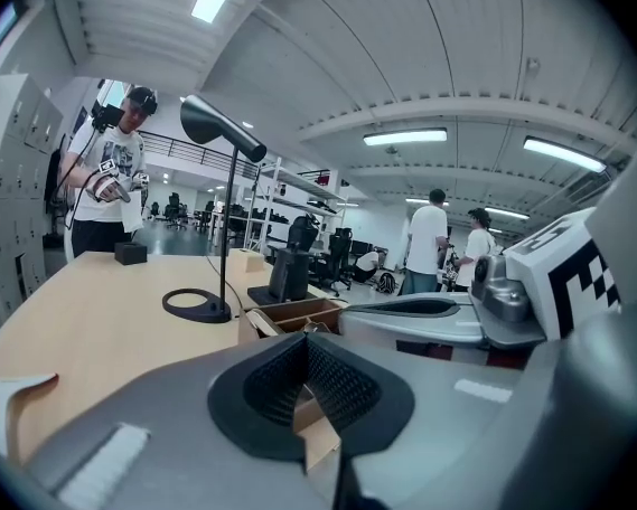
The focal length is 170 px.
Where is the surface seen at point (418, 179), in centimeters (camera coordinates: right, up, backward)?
(1005.7, 756.7, -1494.3)

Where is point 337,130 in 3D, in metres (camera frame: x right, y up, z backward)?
(1.338, 8.269, -9.707)

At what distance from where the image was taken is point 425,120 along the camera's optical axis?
24.278 feet

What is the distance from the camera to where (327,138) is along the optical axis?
1147.7cm

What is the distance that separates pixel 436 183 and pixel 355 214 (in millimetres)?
9313

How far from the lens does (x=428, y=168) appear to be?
491.99 inches

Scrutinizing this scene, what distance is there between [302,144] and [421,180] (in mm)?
12042

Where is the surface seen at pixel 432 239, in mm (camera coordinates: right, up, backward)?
(4774, 631, -6369)

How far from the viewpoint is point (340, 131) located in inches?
409.15

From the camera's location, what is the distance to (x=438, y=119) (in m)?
6.953

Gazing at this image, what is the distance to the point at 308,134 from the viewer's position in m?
10.787

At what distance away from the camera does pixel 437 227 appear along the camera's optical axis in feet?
20.397

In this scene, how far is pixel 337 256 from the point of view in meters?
11.600

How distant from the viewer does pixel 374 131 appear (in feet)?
31.796
